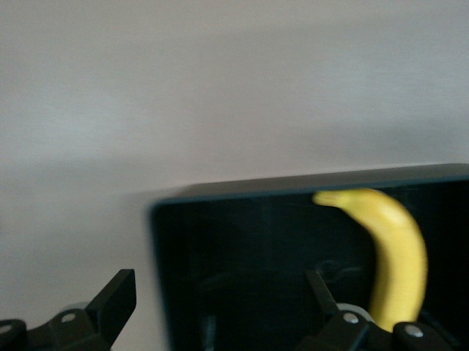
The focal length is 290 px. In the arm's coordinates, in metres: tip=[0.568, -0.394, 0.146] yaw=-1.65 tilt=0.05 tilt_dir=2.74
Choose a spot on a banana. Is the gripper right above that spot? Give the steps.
Banana: at (398, 294)
Spot straight below the gripper: (229, 217)
Offset right in the image ≈ 0.166 m
Offset up in the image ≈ -0.070 m
Image right, in the arm's axes = (cos(yaw), sin(yaw)) = (cos(-1.65), sin(-1.65)) = (-0.079, -0.997)
Image up, in the arm's axes = (-sin(yaw), cos(yaw)) = (0.997, -0.079)
Move = offset right × image right + offset up × image up = 0.166 × (-0.079, -0.997) + (-0.070) × (0.997, -0.079) = (-0.083, -0.160) m
Goal = tip + move = (0.568, -0.394) + (-0.083, -0.160) = (0.485, -0.554) m
Length of the move = √((-0.083)² + (-0.160)²) = 0.180 m
Lined up (within 0.02 m)? 0.180 ≥ 0.02, so no
